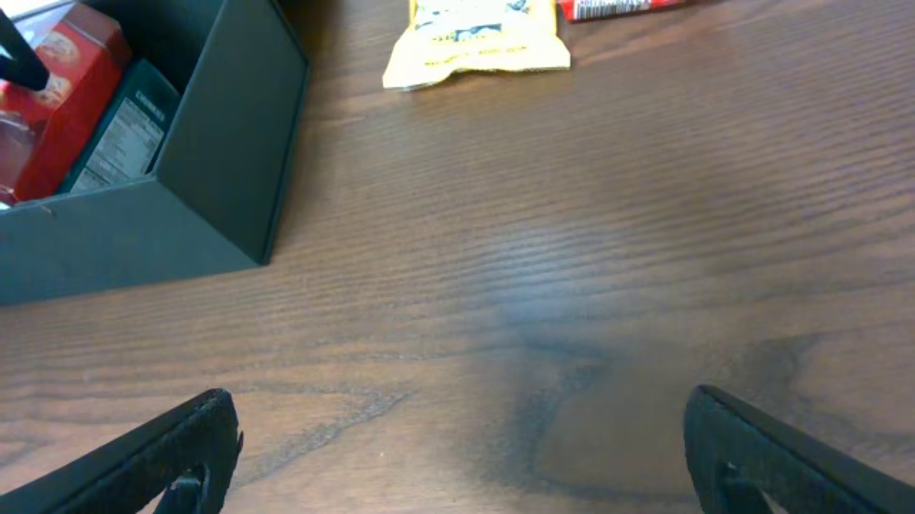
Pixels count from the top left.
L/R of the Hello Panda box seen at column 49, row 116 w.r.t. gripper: Left.
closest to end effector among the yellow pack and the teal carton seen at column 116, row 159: The yellow pack.
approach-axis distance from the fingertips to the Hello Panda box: 8.0 in.
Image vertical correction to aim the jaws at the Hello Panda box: Up.
